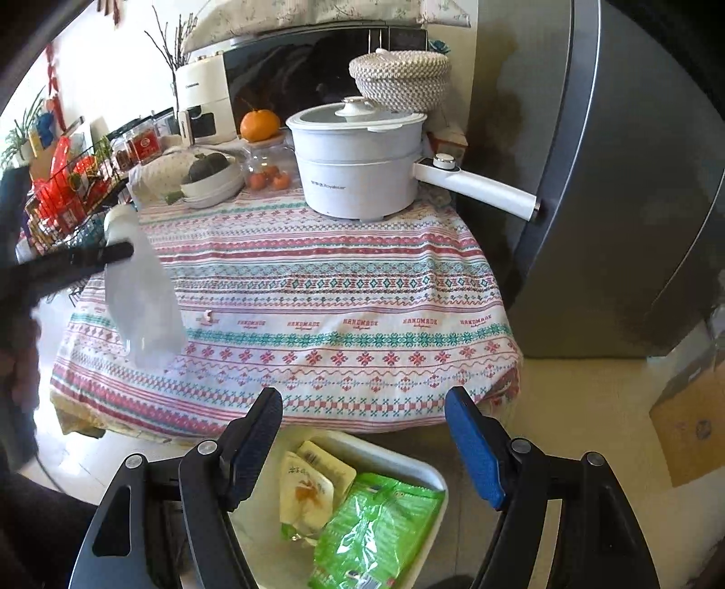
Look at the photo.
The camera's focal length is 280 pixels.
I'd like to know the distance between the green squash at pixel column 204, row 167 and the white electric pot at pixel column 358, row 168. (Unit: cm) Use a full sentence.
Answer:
The vector from the green squash at pixel column 204, row 167 to the white electric pot at pixel column 358, row 168 has a length of 39.8 cm.
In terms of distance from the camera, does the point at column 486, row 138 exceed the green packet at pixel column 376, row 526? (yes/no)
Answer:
Yes.
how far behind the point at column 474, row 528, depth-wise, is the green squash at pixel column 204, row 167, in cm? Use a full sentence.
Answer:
The depth of the green squash at pixel column 204, row 167 minus the depth of the point at column 474, row 528 comes out to 8.9 cm.
